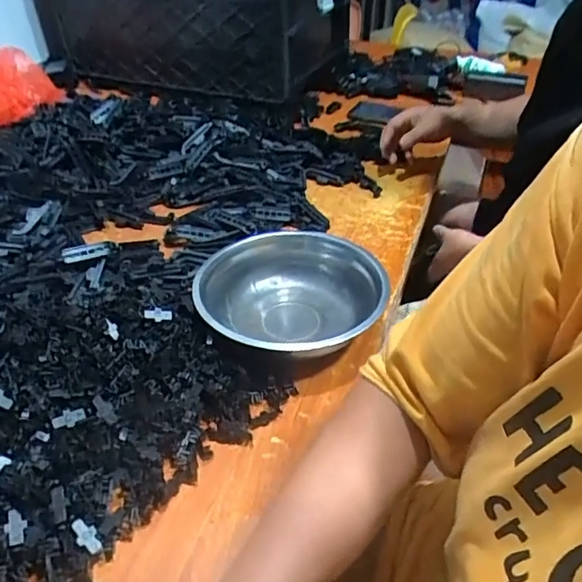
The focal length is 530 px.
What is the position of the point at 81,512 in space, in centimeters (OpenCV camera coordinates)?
(-15.8, 16.7, 39.9)

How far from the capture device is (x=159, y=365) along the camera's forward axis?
0.49m

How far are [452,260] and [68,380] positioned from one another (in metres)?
0.59

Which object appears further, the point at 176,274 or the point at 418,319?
the point at 176,274

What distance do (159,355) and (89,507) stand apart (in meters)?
0.14

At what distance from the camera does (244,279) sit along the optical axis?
63.0 centimetres

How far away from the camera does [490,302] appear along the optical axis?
0.977 ft

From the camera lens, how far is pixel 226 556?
1.292 ft

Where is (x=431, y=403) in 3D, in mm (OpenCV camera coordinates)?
(90, 72, 338)

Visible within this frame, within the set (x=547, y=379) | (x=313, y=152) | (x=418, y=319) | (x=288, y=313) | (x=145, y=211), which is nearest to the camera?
(x=547, y=379)

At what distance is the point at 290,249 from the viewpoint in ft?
2.12

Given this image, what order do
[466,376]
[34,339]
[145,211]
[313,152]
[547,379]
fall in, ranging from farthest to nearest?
[313,152], [145,211], [34,339], [466,376], [547,379]

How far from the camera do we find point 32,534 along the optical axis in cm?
37.4

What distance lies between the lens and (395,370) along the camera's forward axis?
352 mm

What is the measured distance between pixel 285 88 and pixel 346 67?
29.0cm

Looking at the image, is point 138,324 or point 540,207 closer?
point 540,207

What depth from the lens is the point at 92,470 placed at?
42.4 cm

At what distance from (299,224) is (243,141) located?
0.23 m

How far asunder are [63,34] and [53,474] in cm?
125.0

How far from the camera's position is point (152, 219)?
2.570 feet

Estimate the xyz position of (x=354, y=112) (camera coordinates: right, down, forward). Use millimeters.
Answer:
(141, -397, 1175)

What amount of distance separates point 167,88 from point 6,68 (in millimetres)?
373

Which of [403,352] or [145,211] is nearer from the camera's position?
[403,352]
